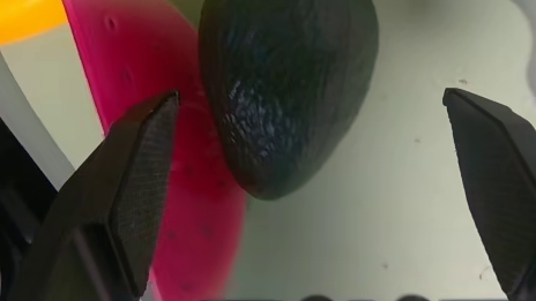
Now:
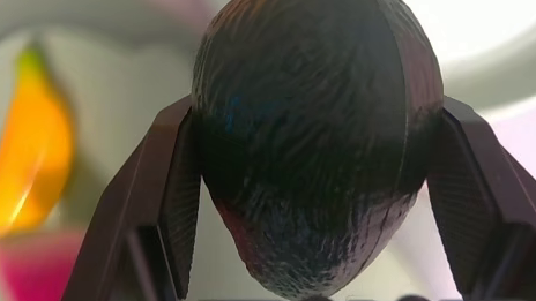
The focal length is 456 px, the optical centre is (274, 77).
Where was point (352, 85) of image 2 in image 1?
moved
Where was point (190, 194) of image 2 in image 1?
on the gripper
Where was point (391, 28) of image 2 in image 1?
moved
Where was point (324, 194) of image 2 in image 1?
moved
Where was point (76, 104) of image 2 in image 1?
out of view
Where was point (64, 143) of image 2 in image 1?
out of view
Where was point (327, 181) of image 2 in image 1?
moved
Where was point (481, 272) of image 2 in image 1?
on the gripper
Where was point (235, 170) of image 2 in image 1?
on the gripper
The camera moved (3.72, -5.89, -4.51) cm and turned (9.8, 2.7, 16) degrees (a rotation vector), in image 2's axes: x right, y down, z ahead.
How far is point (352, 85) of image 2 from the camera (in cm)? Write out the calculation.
In image 1: it moved, so can't triangulate
Depth ~ 9.5 cm
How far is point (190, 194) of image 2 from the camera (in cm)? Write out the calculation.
In image 1: it moves with the camera, so can't triangulate
Depth ~ 10.9 cm
